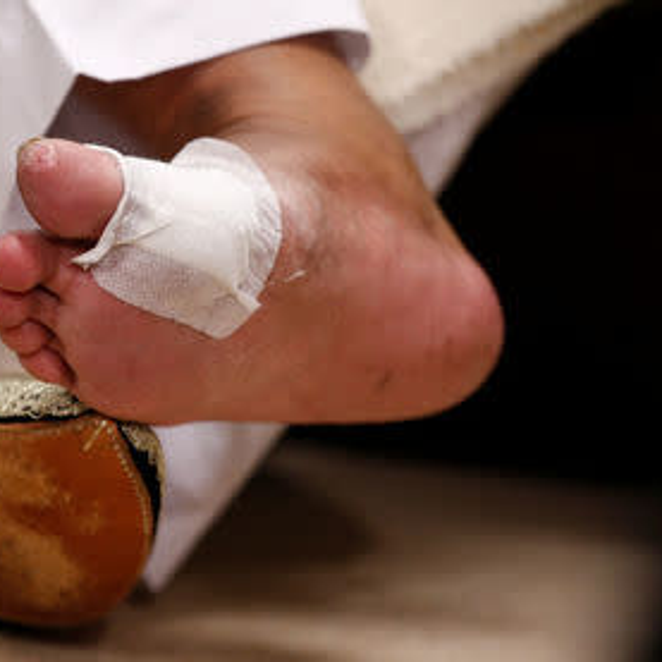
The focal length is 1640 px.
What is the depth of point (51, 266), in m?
0.677
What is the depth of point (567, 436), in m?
1.112
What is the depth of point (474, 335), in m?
0.845
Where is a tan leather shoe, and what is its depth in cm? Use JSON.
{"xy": [8, 512], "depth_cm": 76.1}
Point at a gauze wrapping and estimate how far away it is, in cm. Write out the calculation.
Location: (189, 237)
Edges: (130, 302), (256, 166)
Span in the image = √((256 − 130)² + (302 − 166)²) = 185 px
Real span ≈ 7.7 cm
Distance = focal length × real span / span in the image = 1640 × 7.7 / 185 = 68.3 cm
